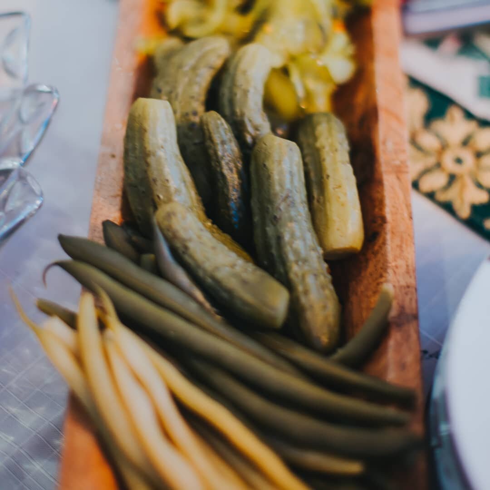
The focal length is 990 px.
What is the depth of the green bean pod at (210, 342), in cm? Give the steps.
Opposite edges: (56, 263), (400, 423)
Physical size ≈ 14.6 cm
Size in pixels = √((400 − 56)² + (423 − 263)²) = 379 px
Depth = focal length × physical size / size in pixels = 990 × 14.6 / 379 = 38.1 cm
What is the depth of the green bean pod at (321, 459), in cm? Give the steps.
Opposite edges: (266, 442), (365, 469)
Physical size ≈ 3.8 cm
Size in pixels = √((365 − 266)² + (469 − 442)²) = 103 px
Depth = focal length × physical size / size in pixels = 990 × 3.8 / 103 = 36.5 cm
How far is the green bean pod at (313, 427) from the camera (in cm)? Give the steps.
Opposite edges: (191, 371), (414, 445)
Physical size ≈ 8.7 cm
Size in pixels = √((414 − 191)² + (445 − 371)²) = 235 px
Depth = focal length × physical size / size in pixels = 990 × 8.7 / 235 = 36.7 cm
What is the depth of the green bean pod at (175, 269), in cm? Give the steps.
Opposite edges: (152, 220), (217, 315)
Physical size ≈ 4.7 cm
Size in pixels = √((217 − 152)² + (315 − 220)²) = 115 px
Depth = focal length × physical size / size in pixels = 990 × 4.7 / 115 = 40.5 cm
